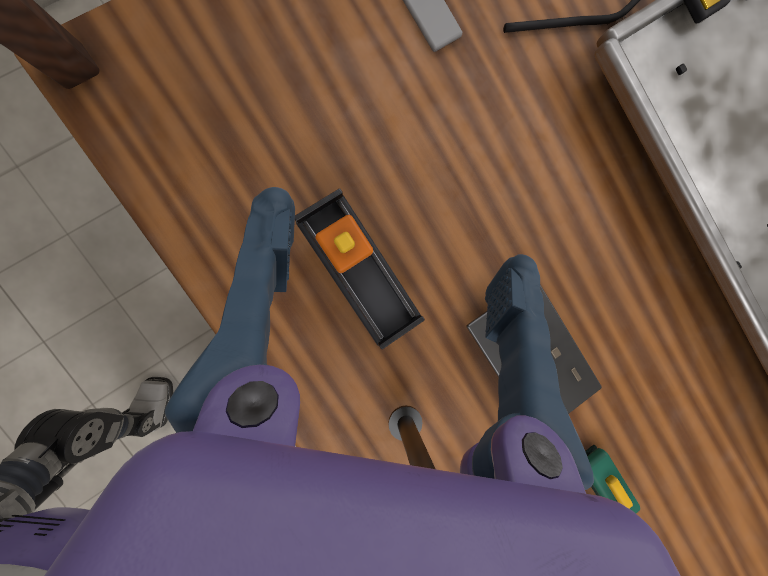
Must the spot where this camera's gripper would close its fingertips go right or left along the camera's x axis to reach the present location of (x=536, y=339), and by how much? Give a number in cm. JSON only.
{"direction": "right", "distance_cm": 4.6}

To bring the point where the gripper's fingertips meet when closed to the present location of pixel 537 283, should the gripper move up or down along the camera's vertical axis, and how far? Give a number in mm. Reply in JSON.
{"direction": "down", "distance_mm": 18}

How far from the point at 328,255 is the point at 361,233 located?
0.051 metres

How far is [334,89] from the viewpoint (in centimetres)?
43.0

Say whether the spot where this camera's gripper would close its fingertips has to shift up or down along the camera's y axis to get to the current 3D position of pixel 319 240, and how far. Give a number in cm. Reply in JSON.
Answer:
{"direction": "up", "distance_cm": 4.0}

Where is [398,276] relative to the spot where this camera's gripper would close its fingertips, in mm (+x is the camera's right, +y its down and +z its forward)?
(16, 1, 311)

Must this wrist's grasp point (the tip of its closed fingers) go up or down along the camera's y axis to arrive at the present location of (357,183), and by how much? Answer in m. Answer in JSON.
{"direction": "up", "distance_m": 0.148}

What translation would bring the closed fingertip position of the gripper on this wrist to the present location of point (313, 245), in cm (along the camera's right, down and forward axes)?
(-10.8, -4.0, 25.1)

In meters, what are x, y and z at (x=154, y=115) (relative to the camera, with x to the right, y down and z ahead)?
(-0.339, -0.255, 0.399)

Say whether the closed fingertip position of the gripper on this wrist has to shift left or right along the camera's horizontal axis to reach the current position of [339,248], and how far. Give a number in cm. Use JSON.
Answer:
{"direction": "left", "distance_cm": 6.3}

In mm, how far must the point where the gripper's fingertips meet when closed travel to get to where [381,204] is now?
328

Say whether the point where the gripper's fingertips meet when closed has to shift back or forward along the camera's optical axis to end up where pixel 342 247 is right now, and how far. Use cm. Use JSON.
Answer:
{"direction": "forward", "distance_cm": 20.2}

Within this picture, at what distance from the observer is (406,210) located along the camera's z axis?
0.446 metres

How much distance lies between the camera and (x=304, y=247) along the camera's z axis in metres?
0.427

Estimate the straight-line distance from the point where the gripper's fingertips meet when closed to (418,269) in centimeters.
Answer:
31.9

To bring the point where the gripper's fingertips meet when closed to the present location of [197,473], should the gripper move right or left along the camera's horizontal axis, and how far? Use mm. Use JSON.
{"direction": "left", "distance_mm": 32}

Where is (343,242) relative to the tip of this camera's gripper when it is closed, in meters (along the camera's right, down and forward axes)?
(-0.058, -0.036, 0.202)

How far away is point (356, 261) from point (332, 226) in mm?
54

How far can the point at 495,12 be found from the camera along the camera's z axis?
1.509 ft

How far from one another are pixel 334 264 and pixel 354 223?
0.194 ft
